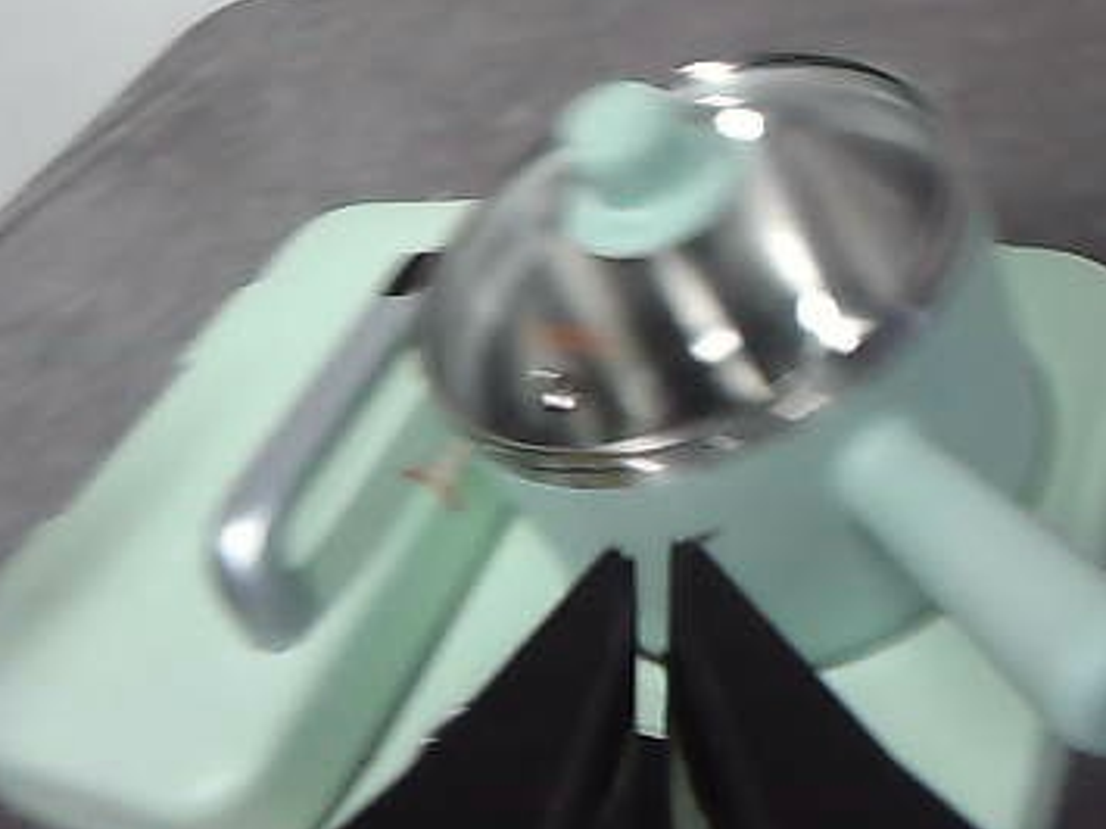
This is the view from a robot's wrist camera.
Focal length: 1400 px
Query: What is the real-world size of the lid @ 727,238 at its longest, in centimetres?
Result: 15.0 cm
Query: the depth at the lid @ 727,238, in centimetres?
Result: 35.3 cm
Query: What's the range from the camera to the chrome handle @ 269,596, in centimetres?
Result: 39.5 cm
